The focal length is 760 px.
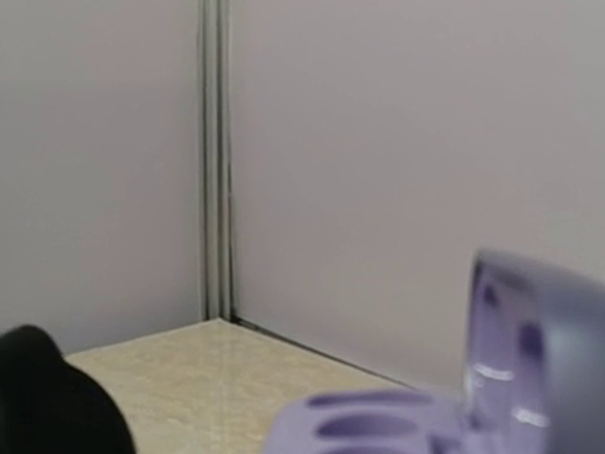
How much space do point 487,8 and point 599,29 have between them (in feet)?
0.405

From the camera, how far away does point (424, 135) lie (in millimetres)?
797

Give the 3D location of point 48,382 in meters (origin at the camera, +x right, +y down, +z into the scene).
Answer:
(-0.082, 0.050, 0.239)

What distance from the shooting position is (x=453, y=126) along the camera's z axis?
76.8 cm

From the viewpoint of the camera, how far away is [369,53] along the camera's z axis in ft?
2.752

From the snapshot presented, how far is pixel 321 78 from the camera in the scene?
899 mm

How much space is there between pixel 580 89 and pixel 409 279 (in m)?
0.290

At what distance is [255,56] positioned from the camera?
3.220 ft

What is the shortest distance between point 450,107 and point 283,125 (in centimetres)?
25.8

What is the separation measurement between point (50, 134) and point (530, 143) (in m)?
0.551

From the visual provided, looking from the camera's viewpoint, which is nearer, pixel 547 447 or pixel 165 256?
pixel 547 447

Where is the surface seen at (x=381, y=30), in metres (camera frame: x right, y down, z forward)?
(0.086, -0.216, 0.822)

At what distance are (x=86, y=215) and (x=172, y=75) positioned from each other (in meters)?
0.218

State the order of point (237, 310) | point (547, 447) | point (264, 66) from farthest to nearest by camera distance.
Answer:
point (237, 310) → point (264, 66) → point (547, 447)

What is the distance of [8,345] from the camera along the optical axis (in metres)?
0.235

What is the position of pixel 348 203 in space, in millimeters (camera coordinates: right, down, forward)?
(54, -28, 894)

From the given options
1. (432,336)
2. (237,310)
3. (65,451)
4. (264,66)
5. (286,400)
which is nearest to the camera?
(65,451)

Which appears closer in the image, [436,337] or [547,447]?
[547,447]

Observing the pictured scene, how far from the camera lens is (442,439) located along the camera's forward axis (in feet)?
0.293

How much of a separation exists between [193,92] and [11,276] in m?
0.345

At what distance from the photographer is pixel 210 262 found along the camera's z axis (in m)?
1.073

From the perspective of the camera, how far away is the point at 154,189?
3.304 feet

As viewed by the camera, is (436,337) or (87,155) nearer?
(436,337)
